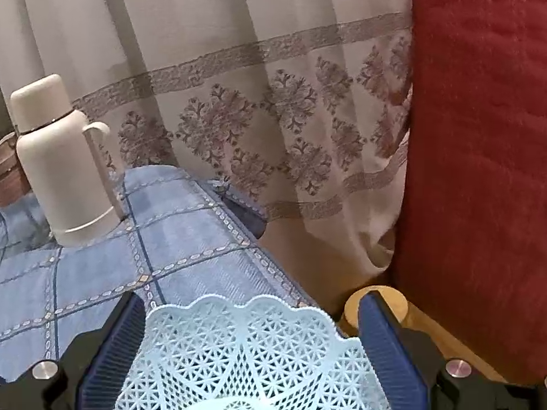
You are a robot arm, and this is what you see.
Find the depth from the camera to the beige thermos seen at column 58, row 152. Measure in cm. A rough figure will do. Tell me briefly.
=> Close to 45 cm.
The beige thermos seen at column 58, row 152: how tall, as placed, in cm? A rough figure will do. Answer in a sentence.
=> It stands 23 cm high.
